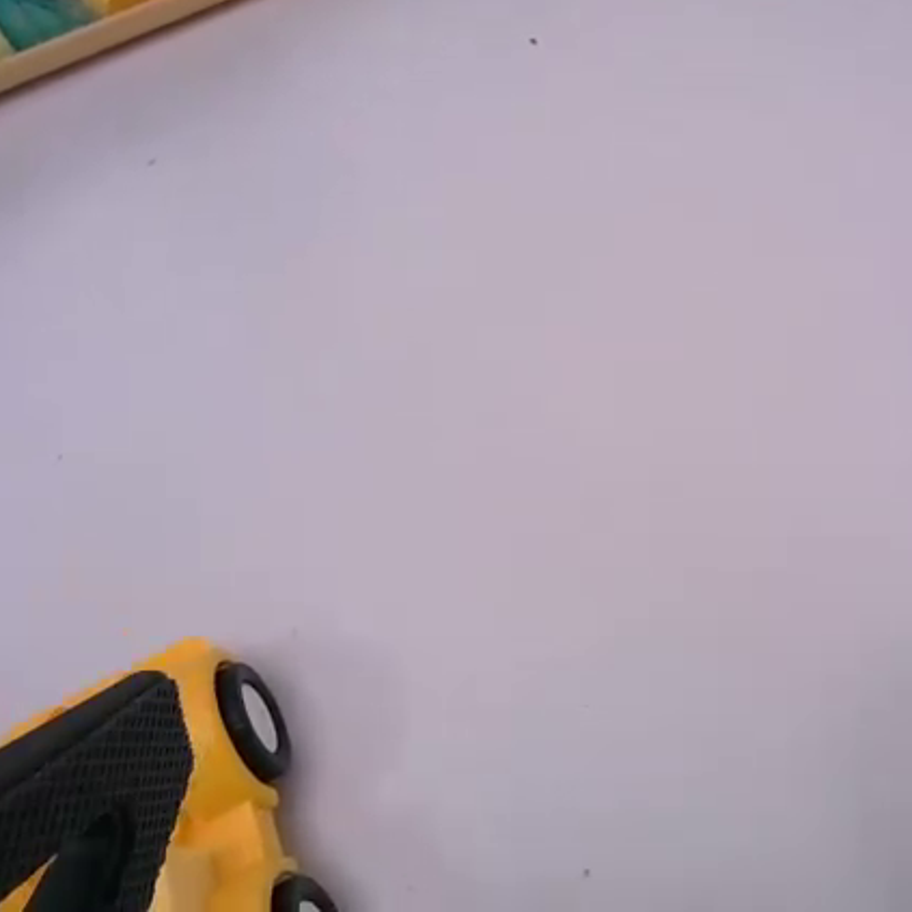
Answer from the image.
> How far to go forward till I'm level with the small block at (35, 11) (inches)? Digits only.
12.9
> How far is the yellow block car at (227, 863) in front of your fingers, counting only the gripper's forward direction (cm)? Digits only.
3.6
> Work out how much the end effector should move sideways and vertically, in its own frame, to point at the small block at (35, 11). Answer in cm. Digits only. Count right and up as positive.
[-23.8, 6.8]
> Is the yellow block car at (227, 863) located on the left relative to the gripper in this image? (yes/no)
yes
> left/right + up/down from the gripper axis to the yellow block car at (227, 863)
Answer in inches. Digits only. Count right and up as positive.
[-2.7, -3.0]
